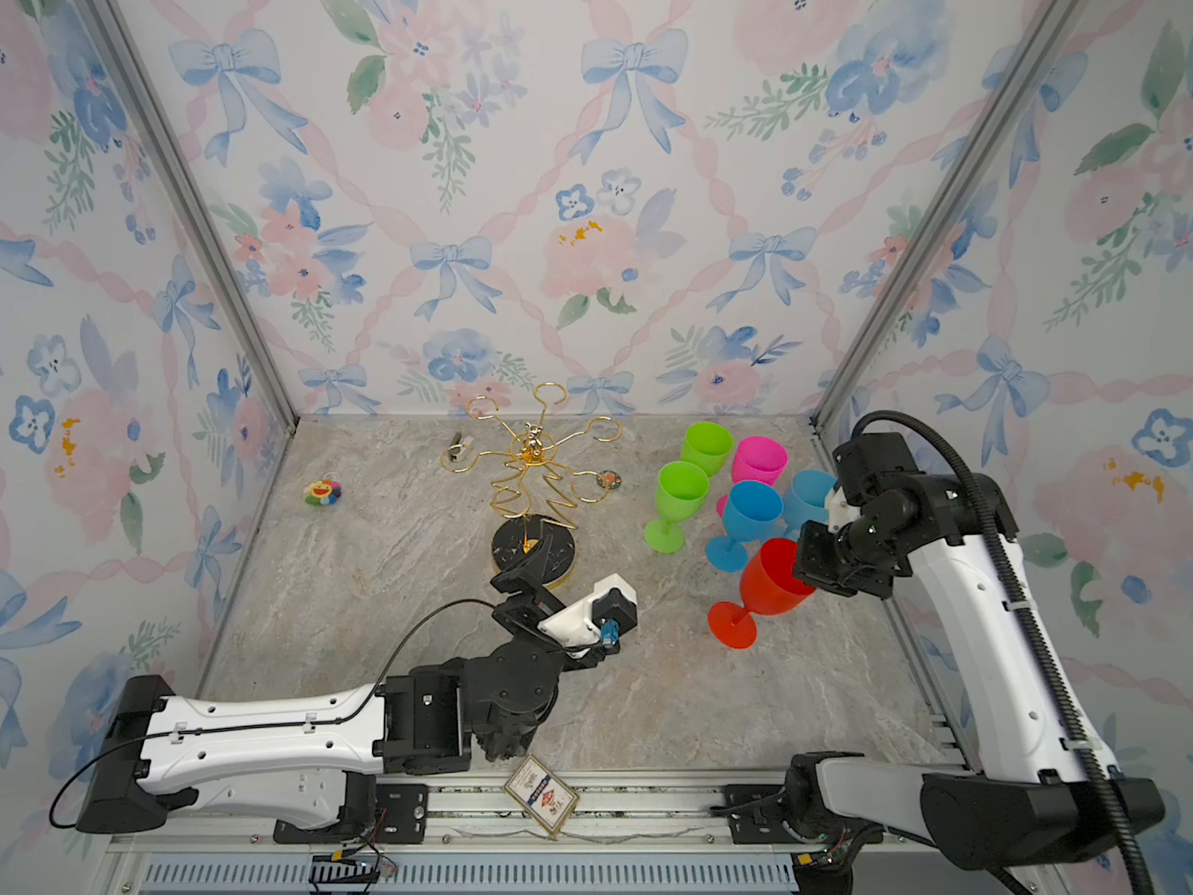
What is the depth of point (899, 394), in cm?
103.4
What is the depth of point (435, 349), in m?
1.136
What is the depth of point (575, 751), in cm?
81.2
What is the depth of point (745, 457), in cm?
97.0
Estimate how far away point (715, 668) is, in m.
0.894
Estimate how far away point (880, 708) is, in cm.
85.4
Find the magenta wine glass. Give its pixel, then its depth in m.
(756, 457), 1.002 m
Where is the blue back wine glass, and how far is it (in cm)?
(754, 512), 88.6 cm
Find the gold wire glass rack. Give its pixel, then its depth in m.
(543, 501), 0.869 m
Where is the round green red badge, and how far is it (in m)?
(611, 481), 1.122 m
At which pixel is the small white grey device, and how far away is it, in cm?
(459, 441), 116.7 cm
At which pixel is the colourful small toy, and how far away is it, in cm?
(325, 491), 108.6 cm
